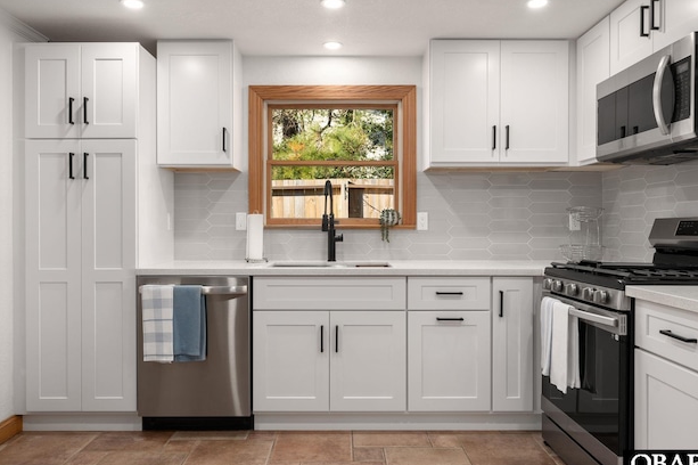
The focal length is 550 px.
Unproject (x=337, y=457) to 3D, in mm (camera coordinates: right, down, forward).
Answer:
(-57, 1128, 2777)

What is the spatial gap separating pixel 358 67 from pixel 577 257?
1.89 meters

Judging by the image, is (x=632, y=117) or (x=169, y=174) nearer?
(x=632, y=117)

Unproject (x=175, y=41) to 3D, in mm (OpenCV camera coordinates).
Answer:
(-1056, -1163, 3367)

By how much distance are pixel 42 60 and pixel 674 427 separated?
3.44 meters

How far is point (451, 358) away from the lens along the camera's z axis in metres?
3.10

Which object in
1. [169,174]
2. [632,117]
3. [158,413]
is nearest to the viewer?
[632,117]

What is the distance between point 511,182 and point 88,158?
262 centimetres

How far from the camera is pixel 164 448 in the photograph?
9.45 feet

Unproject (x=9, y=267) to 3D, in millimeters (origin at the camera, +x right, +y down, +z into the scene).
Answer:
(-1866, 191, 3028)

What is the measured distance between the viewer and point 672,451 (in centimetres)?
191

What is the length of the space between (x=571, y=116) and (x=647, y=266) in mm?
1062

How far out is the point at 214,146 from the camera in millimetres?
3377

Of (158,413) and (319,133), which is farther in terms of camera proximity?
(319,133)

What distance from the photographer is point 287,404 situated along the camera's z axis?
10.1 ft

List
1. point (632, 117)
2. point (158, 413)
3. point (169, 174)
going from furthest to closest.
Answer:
point (169, 174) → point (158, 413) → point (632, 117)

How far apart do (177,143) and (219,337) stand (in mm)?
1216

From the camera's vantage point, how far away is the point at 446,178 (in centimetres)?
373

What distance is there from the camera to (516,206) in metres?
3.72

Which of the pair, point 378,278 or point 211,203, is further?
point 211,203

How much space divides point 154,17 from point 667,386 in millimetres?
2979

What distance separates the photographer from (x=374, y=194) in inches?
151

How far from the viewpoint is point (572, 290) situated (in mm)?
2568
